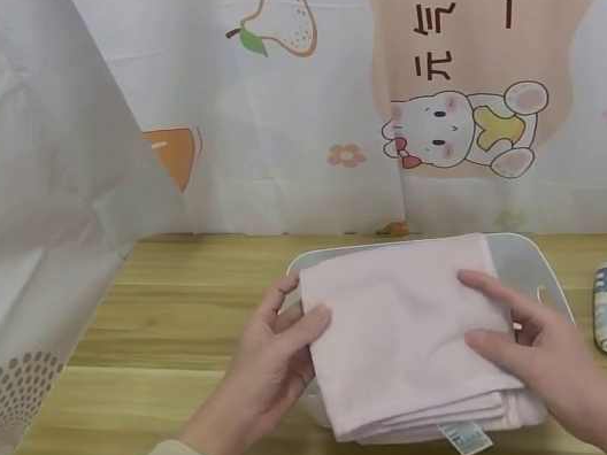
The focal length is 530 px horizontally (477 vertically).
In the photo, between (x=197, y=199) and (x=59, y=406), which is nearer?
(x=59, y=406)

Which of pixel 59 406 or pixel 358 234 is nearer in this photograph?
pixel 59 406

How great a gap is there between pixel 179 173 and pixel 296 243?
0.237 metres

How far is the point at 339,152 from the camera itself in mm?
681

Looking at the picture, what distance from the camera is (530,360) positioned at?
418 millimetres

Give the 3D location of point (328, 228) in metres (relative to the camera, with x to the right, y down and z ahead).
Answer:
(0.040, 0.001, 0.835)

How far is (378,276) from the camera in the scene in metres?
0.486

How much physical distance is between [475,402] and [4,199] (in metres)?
0.539

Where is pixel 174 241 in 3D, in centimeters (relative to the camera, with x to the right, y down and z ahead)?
(-20.4, 2.2, 89.2)

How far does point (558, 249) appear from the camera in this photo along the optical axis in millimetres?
734

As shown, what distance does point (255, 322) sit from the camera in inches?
19.58

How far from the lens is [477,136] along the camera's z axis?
0.638 m

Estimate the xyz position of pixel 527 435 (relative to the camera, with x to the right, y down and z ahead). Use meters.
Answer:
(0.228, 0.234, 0.553)

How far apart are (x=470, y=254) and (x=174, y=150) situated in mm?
383

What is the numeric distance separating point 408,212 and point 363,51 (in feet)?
0.936

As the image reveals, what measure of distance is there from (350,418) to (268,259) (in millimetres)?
404

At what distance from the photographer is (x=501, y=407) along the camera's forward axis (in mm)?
432

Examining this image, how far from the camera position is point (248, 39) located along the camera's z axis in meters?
0.603

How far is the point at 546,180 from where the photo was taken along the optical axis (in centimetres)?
67.8

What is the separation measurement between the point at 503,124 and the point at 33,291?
605 millimetres
